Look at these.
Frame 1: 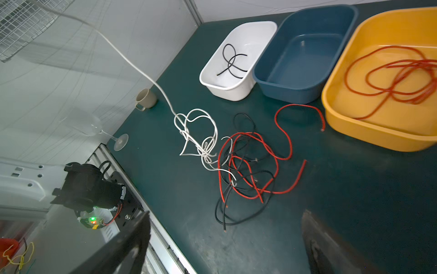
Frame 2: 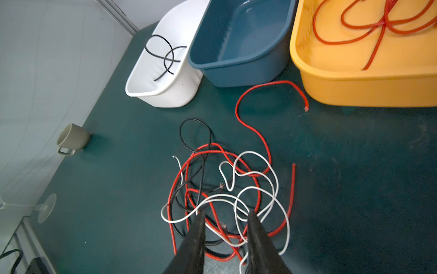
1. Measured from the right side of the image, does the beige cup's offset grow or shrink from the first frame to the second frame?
Grow
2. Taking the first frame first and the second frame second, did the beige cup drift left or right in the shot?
Left
